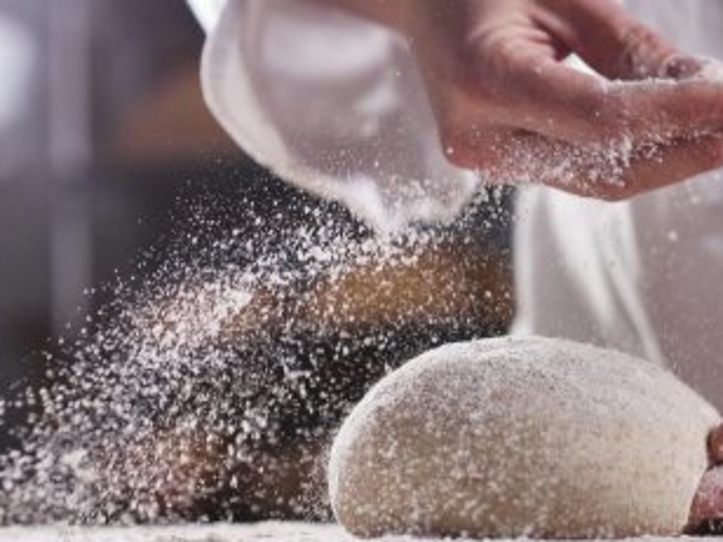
distance from camera to the round dough at [522, 446]? Reply in plain English.
3.8ft.
Estimate the distance from the camera to the spot at [348, 320]. Reply in plain English.
About 5.1ft.
I'm trying to tell which is farther from the camera, the spot at [653, 477] or the spot at [402, 113]. Reply in plain English.
The farther one is the spot at [402, 113].
From this vantage point, how far off is the spot at [541, 90]? Reply in plain English.
4.1ft, roughly.
